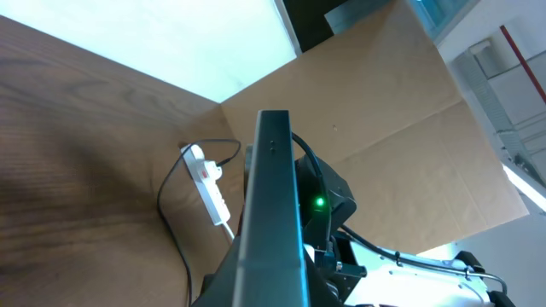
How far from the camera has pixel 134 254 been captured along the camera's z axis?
41.6cm

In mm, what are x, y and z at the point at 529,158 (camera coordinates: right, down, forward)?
(2888, 48, 3123)

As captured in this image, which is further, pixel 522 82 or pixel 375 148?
pixel 522 82

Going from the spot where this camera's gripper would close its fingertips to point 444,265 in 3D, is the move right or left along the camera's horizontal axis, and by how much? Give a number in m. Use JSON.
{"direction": "right", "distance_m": 0.215}

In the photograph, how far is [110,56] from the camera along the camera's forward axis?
57.9 centimetres

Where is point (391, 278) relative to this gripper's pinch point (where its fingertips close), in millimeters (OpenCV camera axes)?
(130, 105, 211)

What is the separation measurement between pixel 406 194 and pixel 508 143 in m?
3.380

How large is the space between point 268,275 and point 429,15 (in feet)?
12.823

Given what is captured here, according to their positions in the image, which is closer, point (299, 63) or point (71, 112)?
point (71, 112)

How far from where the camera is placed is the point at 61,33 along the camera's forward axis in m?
0.471

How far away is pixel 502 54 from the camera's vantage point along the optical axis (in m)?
3.207

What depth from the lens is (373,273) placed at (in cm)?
30.2

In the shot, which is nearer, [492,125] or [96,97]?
[96,97]

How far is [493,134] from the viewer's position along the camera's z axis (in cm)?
349.1

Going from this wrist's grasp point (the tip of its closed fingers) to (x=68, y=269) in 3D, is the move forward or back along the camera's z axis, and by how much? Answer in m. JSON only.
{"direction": "forward", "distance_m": 0.225}

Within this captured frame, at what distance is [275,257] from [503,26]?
4.374 m

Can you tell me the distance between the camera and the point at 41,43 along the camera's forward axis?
0.434 m

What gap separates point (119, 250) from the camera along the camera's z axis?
0.394m

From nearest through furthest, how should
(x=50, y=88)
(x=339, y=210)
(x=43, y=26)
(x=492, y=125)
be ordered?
(x=339, y=210)
(x=50, y=88)
(x=43, y=26)
(x=492, y=125)

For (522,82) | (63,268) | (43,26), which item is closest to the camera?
(63,268)

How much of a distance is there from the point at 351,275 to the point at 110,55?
0.614 m

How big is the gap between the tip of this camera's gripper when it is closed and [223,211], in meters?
0.615

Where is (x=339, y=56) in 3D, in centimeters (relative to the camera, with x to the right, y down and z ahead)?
(23.7, -35.8, 101.9)

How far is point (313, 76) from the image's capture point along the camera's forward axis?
1.044m

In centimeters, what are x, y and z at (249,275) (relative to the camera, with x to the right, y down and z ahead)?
(-0.6, 2.8, 6.4)

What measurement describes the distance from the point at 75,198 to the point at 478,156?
1083 millimetres

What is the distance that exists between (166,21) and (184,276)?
504mm
